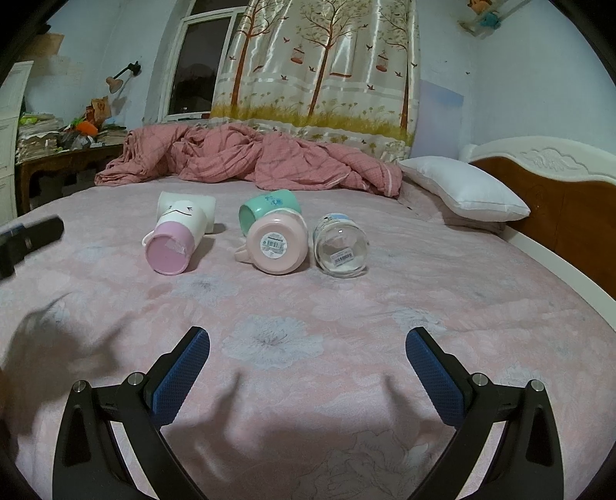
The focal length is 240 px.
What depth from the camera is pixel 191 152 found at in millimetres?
965

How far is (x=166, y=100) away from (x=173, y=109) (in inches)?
4.43

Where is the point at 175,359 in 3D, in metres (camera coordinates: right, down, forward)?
(-0.053, 0.039, 0.077)

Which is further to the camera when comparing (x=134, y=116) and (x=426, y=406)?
(x=134, y=116)

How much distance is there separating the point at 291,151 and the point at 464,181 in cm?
76.1

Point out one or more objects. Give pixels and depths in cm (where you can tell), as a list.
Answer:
- crumpled pink quilt (246, 158): 97.3 cm
- white pillow (466, 190): 64.7 cm
- mint cup (268, 208)
- plain white cup (205, 207)
- pink bedspread (270, 385): 14.7 cm
- clear glass cup (341, 248)

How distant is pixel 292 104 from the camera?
44.34 inches

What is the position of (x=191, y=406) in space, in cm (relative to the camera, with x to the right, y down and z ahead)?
(-7.5, 9.4, 11.6)

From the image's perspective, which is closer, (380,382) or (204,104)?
(380,382)

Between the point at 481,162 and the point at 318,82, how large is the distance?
1032 millimetres

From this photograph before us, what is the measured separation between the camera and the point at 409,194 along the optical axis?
1034 mm

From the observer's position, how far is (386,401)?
0.457ft

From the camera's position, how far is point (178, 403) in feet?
0.225

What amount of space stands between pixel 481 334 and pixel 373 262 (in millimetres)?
215

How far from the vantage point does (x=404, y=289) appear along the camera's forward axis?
0.310m

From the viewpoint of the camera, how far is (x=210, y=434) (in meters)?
0.102

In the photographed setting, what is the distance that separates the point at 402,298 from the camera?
287 mm

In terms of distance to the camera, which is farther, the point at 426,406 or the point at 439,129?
the point at 439,129
